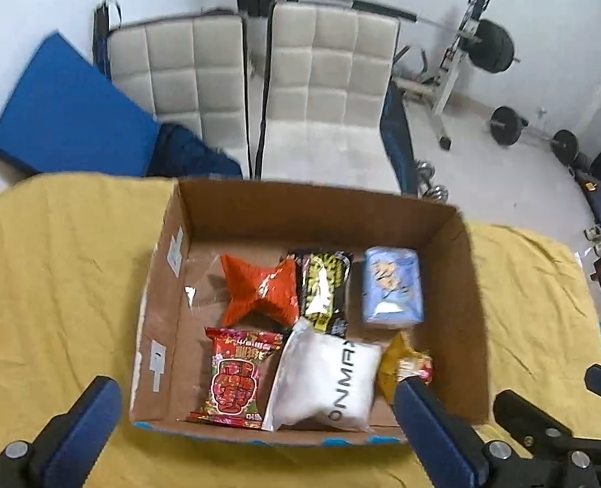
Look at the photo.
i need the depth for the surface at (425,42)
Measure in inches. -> Approx. 68.7 in.
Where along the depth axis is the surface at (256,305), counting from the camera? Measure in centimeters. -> Approx. 35.1 cm.
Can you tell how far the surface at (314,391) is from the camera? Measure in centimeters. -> Approx. 29.6 cm.
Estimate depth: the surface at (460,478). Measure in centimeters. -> Approx. 6.4 cm.
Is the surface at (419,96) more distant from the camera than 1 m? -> Yep.
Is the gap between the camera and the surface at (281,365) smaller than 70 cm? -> Yep.
